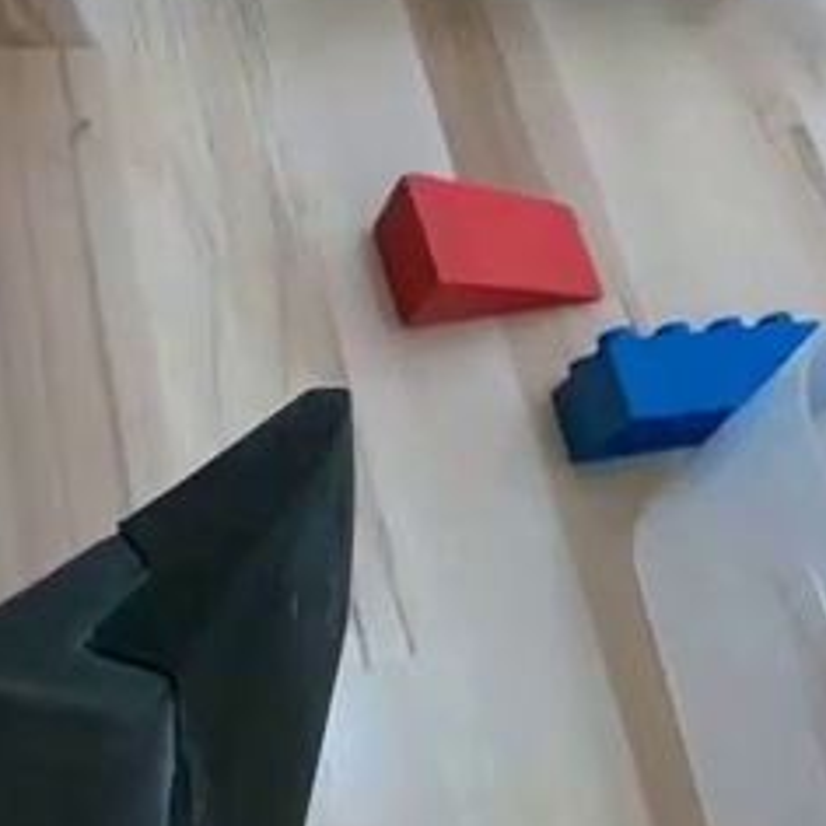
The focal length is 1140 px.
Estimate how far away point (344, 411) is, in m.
0.099
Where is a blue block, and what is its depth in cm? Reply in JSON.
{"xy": [652, 393], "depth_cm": 26.1}
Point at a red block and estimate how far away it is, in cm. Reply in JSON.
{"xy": [481, 246], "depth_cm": 28.0}
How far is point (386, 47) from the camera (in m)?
0.328
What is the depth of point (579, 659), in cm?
25.6
